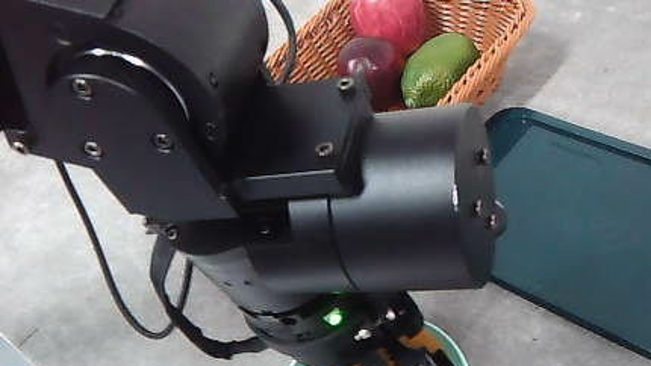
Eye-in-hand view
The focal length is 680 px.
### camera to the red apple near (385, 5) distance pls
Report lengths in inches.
23.6 in

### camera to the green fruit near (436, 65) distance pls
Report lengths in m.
0.560 m

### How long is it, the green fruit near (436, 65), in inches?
2.9 in

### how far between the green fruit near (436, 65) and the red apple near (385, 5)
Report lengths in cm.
8.7 cm

